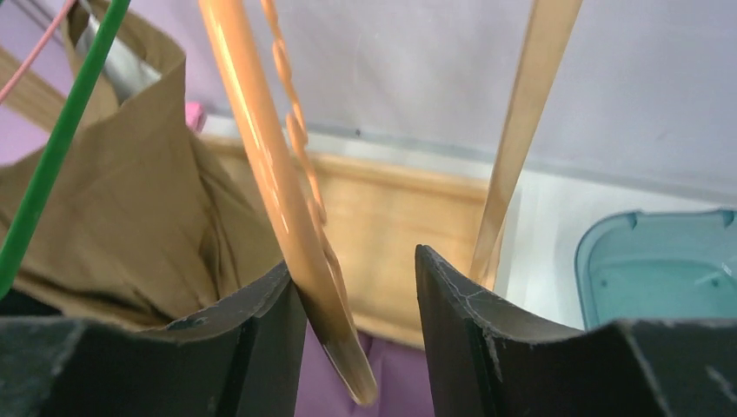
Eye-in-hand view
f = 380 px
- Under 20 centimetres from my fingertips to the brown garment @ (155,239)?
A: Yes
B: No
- B
